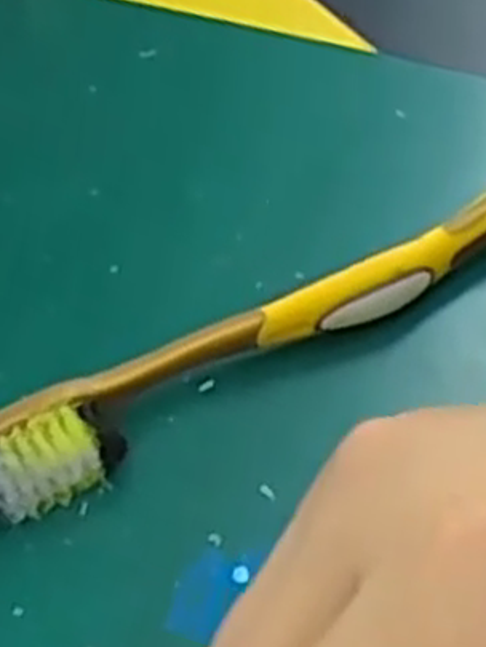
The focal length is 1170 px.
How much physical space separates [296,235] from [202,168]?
0.096 feet

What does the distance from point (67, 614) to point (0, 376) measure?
54 millimetres

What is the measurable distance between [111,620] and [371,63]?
0.514 feet

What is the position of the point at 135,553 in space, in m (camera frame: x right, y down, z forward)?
(-0.019, 0.041, 0.207)

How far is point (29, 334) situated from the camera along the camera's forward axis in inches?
9.39

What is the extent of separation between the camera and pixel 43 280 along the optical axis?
0.248 m

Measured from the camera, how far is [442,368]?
238mm

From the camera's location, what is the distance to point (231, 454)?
0.725 ft

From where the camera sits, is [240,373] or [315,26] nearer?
[240,373]

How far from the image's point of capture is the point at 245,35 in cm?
29.8

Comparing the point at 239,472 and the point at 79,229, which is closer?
the point at 239,472

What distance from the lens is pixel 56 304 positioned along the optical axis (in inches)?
9.62

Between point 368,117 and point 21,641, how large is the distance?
148 millimetres

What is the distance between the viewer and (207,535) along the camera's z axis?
0.209 m

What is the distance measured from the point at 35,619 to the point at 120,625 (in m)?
0.014

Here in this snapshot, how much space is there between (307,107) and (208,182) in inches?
1.36

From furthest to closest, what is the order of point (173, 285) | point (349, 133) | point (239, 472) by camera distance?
point (349, 133), point (173, 285), point (239, 472)

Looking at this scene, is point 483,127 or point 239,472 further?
point 483,127

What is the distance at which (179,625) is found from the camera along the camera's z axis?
0.647 feet

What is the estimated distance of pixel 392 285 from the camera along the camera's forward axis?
0.233m

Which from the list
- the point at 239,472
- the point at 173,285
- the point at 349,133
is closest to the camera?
the point at 239,472

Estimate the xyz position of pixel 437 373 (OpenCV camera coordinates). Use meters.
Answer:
(0.040, 0.010, 0.237)

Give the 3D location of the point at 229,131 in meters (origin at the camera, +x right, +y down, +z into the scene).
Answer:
(-0.003, -0.044, 0.278)
